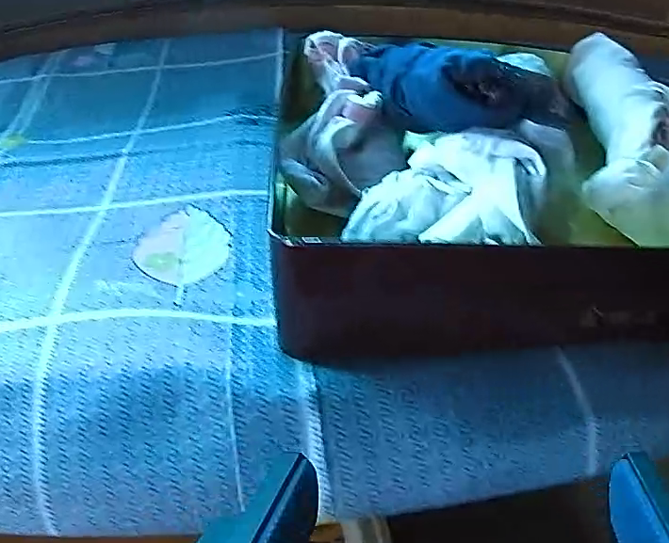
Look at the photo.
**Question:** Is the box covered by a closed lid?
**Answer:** No, it is open.

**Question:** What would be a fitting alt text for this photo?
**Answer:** An open box of bundled cloth items sits on a checked fabric, with the tips of a gripper at the bottom edge.

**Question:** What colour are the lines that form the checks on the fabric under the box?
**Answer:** White

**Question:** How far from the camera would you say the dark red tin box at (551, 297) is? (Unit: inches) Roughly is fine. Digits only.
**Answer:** 8

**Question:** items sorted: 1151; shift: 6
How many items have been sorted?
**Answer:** 1151 items

